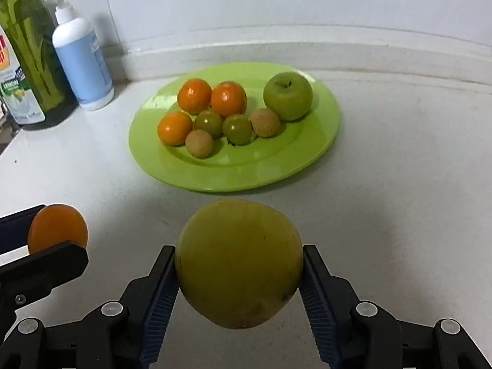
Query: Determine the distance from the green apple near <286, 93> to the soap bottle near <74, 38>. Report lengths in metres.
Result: 0.274 m.
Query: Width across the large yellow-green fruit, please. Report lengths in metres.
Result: 0.045 m.
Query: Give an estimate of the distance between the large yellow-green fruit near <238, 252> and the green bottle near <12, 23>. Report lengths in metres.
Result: 0.400 m.
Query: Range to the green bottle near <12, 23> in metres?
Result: 0.265 m.
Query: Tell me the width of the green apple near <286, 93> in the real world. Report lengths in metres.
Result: 0.048 m.
